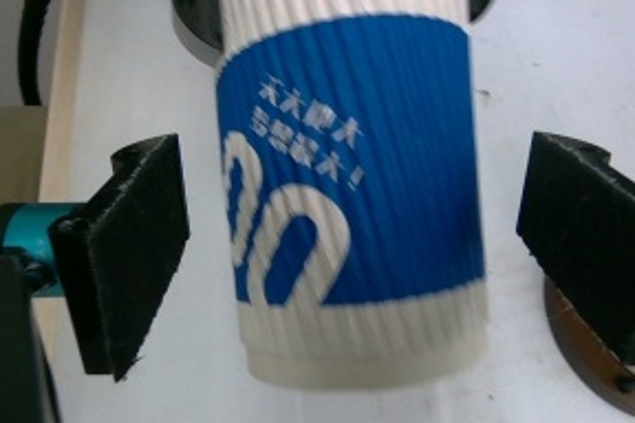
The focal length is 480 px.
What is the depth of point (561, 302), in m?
0.250
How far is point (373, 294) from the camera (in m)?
0.086
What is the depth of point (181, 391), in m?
0.209
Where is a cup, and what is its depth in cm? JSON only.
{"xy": [345, 199], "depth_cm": 8.6}
